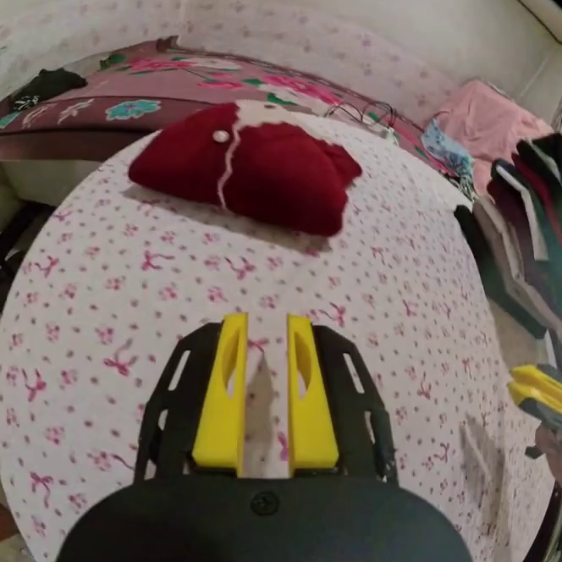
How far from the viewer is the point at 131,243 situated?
0.768 ft

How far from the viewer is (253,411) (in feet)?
0.586

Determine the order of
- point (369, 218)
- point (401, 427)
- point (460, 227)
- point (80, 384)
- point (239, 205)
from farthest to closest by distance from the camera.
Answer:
point (460, 227)
point (369, 218)
point (239, 205)
point (401, 427)
point (80, 384)

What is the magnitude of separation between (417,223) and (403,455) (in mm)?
426

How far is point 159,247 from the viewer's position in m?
0.241

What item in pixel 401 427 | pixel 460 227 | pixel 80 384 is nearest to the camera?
pixel 80 384

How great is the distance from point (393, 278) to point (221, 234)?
0.792 feet

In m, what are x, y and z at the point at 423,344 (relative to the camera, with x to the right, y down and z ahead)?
(0.191, 0.077, 0.278)

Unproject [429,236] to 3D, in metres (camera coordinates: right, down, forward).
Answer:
(0.302, -0.099, 0.437)

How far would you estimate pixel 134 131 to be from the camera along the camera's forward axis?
0.563 metres

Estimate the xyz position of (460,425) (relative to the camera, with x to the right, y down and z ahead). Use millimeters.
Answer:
(246, 180, 227)

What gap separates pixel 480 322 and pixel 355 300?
299 millimetres

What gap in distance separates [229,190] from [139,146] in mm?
236

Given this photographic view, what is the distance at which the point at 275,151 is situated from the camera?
26.4cm

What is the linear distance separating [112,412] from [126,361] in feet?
0.150

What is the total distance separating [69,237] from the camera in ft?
0.706

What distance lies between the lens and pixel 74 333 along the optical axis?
0.165 metres

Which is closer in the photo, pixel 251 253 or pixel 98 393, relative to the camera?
pixel 98 393

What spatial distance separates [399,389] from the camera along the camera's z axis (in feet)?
0.755

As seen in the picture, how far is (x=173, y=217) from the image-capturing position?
0.269 meters

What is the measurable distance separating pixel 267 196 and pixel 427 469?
1.207ft

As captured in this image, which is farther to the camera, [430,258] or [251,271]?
[430,258]

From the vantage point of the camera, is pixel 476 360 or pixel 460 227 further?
pixel 460 227
